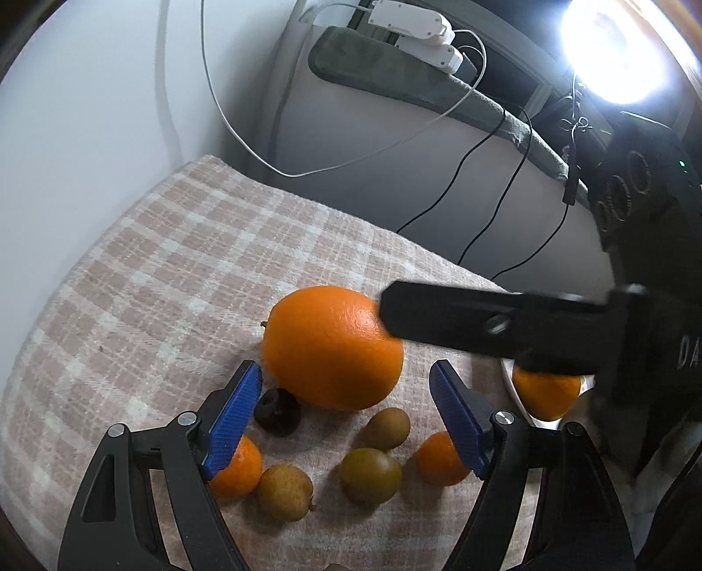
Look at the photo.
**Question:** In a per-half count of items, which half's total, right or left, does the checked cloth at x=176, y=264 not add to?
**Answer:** right

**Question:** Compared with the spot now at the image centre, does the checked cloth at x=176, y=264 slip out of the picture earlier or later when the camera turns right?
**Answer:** earlier

